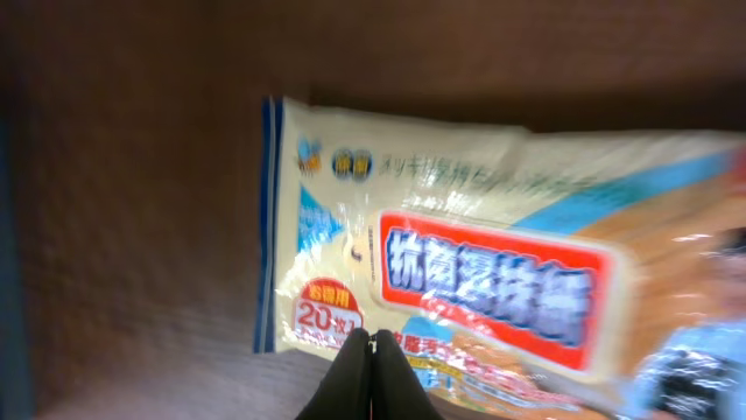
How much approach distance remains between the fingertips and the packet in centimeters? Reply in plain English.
Counting only the direction the gripper points, the packet is ahead of the jaw tips by 4.7cm.
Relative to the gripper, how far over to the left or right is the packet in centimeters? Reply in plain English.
The arm's lateral step to align the jaws with the packet is 4.8cm to the right.
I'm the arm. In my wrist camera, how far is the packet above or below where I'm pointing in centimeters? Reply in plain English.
From the hand camera's perspective, the packet is offset from the gripper centerline by 0.3cm up.
